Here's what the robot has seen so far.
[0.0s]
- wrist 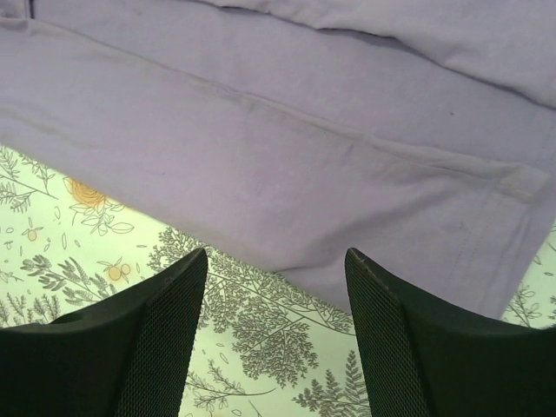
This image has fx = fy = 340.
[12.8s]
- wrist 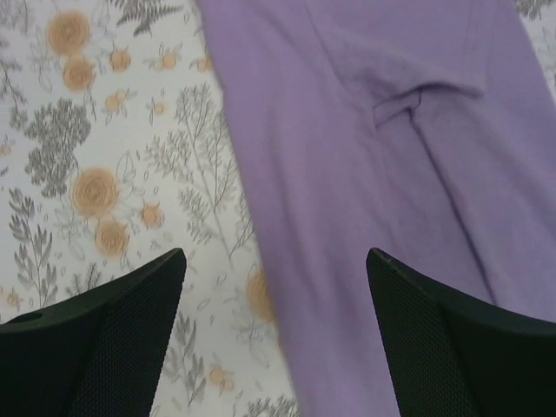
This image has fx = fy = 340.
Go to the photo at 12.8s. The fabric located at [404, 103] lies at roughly 26 centimeters from the camera.
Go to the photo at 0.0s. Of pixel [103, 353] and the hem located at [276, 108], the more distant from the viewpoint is the hem located at [276, 108].
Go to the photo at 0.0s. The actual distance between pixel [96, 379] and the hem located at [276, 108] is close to 20 centimeters.
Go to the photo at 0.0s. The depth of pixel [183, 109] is 25 centimeters.
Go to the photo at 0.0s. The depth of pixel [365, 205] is 22 centimeters.
